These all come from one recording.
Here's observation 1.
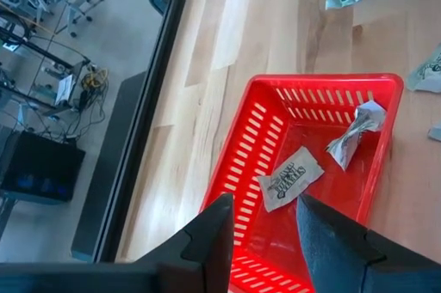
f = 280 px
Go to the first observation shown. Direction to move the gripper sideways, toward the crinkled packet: right.
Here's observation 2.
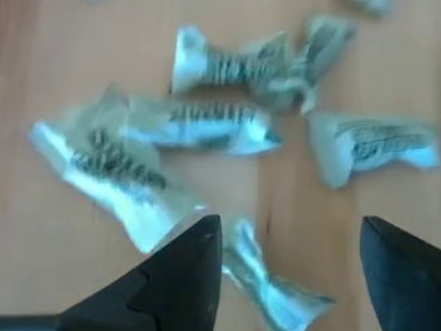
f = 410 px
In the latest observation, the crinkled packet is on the right.
